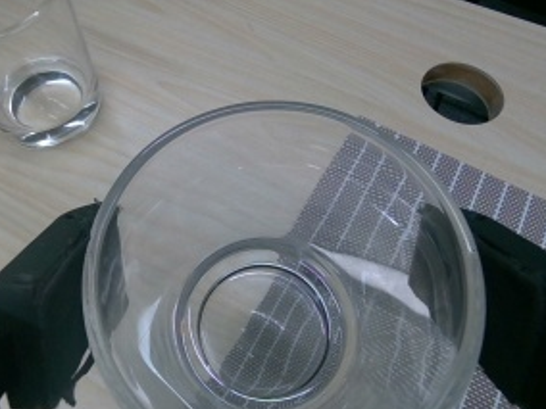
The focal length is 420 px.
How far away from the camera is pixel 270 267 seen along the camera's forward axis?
5.81 inches

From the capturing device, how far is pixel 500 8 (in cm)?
75.3

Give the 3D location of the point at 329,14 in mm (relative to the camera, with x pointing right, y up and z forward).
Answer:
(39, 135, 297)

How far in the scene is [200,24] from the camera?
11.22 inches

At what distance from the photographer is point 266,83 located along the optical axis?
26.5 cm

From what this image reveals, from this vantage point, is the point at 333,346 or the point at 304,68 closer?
the point at 333,346

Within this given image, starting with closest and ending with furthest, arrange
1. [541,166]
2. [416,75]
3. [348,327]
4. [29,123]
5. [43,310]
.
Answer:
1. [43,310]
2. [348,327]
3. [29,123]
4. [541,166]
5. [416,75]

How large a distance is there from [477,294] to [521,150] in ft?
0.71

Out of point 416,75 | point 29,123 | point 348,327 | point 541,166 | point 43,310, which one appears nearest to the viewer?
point 43,310

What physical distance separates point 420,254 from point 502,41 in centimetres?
26.3

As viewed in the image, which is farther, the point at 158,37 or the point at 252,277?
the point at 158,37

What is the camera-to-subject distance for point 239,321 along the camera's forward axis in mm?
151

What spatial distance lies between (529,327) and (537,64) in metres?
0.28

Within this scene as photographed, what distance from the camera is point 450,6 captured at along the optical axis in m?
0.31

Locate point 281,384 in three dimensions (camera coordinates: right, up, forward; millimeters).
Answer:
(2, -60, 139)

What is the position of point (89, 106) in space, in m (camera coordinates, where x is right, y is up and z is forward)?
(-0.107, 0.057, 0.231)

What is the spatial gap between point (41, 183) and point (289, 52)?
176 mm

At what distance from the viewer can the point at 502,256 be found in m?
0.07

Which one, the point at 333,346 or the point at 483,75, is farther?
the point at 483,75

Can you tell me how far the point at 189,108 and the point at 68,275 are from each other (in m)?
0.20

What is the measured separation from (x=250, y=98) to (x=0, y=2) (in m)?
0.15

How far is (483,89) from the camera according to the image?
280 millimetres

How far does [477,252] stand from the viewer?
3.06 inches
